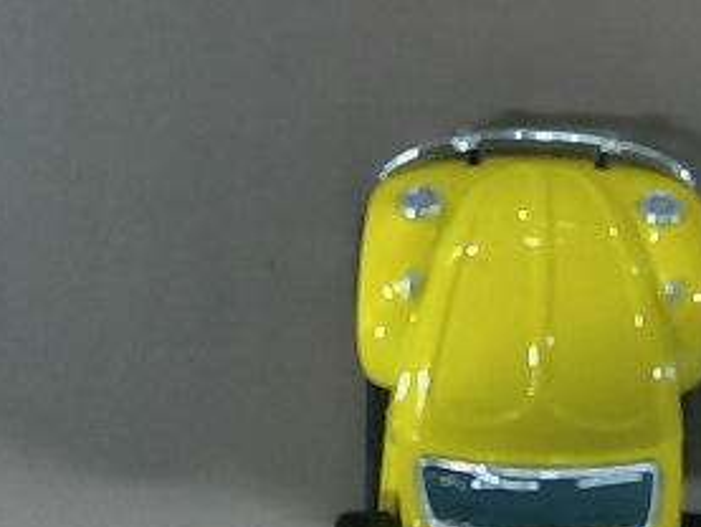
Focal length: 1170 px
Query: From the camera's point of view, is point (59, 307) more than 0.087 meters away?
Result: yes
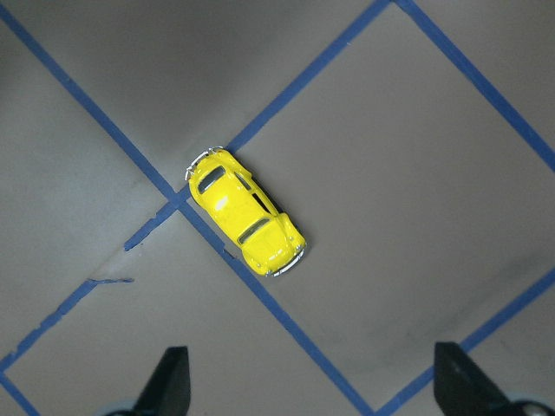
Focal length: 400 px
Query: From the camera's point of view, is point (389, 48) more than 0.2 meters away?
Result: yes
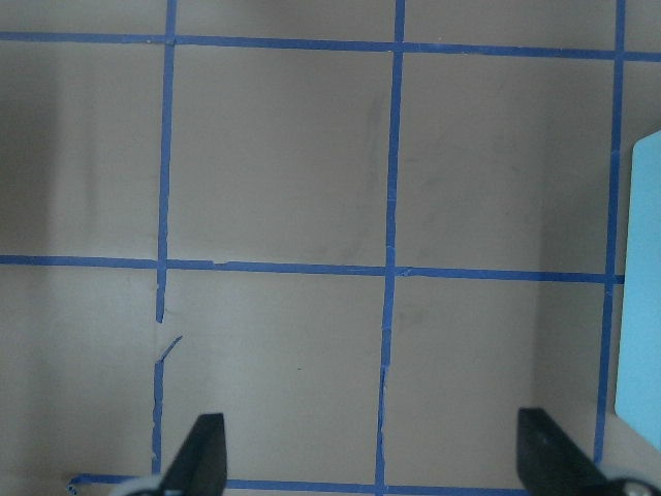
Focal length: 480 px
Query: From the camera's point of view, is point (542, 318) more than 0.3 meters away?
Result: yes
